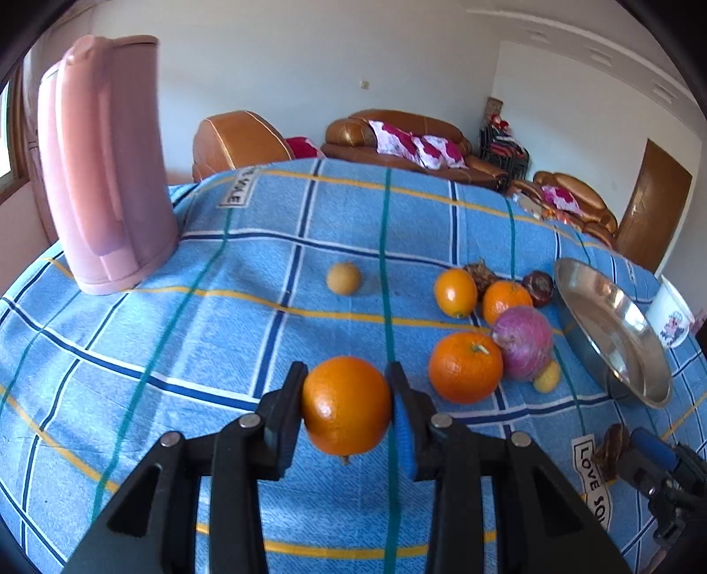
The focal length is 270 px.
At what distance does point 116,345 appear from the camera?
5.77 inches

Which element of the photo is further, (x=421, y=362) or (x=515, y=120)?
(x=515, y=120)

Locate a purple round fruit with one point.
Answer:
(523,337)

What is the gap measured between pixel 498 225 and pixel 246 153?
100.9 centimetres

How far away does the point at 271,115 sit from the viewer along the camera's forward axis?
6.025 feet

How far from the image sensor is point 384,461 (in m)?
0.125

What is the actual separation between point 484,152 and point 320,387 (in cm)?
425.6

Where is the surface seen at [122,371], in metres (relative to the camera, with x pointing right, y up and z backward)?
(-0.152, -0.047, -0.133)

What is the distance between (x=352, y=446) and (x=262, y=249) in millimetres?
193

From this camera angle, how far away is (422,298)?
228 mm

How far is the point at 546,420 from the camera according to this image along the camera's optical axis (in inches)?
5.47

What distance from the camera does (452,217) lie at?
272 mm

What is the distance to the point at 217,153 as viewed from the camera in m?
0.977

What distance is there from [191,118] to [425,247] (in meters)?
2.224

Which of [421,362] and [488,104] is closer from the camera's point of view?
[421,362]

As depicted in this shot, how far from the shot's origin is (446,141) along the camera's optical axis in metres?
2.455

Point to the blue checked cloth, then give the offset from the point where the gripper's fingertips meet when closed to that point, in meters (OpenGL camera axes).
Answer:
(176, 336), offset (-0.117, 0.011, -0.031)

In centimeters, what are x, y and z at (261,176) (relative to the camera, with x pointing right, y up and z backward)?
(-9.0, 13.5, -26.0)

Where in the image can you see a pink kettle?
(106,176)

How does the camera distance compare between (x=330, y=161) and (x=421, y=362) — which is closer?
(x=421, y=362)
